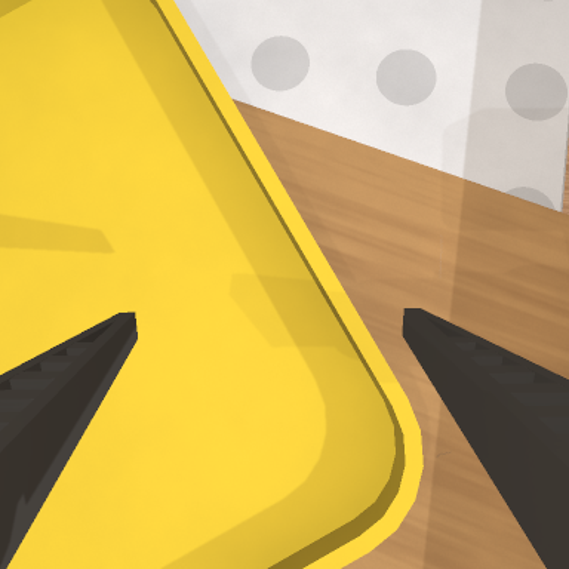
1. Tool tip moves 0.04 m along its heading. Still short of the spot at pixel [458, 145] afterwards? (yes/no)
Yes.
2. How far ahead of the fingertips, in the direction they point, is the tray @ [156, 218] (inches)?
Approx. 3.1 in.
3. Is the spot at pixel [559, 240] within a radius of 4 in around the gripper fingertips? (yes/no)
No.
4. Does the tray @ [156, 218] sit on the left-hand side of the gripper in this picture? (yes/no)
Yes.
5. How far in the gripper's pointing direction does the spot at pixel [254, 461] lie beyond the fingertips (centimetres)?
Approx. 3.4 cm.
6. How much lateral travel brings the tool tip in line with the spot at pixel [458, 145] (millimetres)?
87 mm right.
